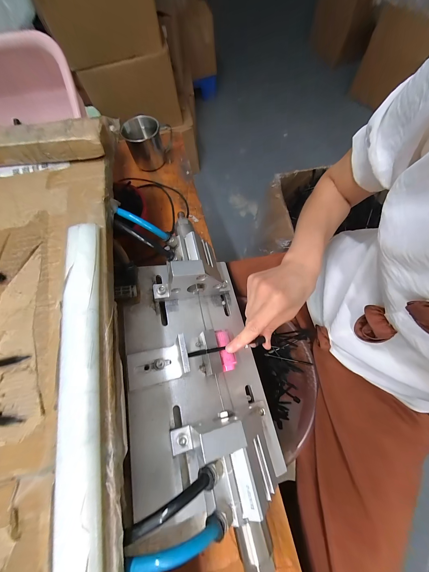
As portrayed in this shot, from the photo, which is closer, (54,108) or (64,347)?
(64,347)

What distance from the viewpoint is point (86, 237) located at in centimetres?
19.1

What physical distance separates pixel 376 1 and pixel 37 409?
243.1 cm

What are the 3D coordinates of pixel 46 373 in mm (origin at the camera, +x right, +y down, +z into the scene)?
(-130, 68, 158)

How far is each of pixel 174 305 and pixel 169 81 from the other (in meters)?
1.131

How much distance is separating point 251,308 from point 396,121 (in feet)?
0.801

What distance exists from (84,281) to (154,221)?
0.243 meters

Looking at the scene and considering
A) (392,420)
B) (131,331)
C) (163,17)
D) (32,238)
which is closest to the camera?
(32,238)

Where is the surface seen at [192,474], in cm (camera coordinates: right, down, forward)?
(-2.1, 18.3, 19.7)

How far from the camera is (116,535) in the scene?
12.4 cm

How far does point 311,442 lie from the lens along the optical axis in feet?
1.230

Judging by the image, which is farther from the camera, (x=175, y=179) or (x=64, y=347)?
(x=175, y=179)

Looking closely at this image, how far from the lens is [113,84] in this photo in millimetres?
898

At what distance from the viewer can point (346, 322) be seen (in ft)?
1.099

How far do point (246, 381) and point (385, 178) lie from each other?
11.38 inches

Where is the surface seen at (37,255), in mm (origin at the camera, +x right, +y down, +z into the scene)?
(-170, -29, 195)

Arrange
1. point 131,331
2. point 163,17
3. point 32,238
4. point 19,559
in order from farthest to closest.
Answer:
point 163,17
point 131,331
point 32,238
point 19,559

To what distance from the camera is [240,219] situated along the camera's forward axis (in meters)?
1.290

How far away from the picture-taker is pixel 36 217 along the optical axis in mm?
212

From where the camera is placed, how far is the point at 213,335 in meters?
0.242

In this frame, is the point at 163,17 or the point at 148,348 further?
the point at 163,17

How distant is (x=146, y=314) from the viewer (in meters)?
0.266

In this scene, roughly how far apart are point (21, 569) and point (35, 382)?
102 millimetres
